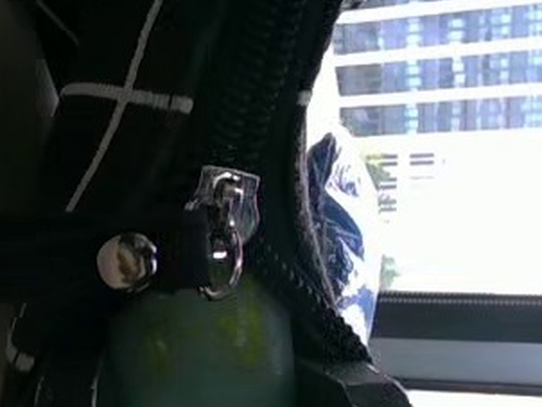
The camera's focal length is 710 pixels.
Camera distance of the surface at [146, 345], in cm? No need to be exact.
That's 8 cm.
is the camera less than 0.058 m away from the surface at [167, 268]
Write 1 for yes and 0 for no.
0
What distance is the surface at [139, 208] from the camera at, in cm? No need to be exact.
That's 9 cm.
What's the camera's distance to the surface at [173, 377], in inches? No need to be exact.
That's 3 in.
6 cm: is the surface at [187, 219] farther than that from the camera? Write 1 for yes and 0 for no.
1
